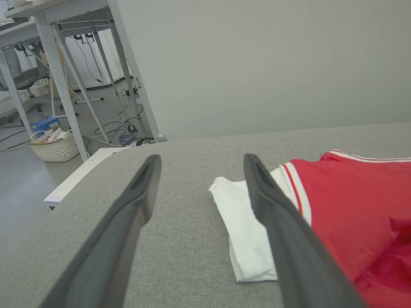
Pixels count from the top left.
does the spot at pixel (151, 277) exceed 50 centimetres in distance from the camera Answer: No
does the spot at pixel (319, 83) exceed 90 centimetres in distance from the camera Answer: No
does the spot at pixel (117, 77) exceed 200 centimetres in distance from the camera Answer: Yes
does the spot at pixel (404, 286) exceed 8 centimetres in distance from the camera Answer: Yes
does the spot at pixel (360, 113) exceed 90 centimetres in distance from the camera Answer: No
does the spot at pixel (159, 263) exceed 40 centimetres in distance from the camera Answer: No
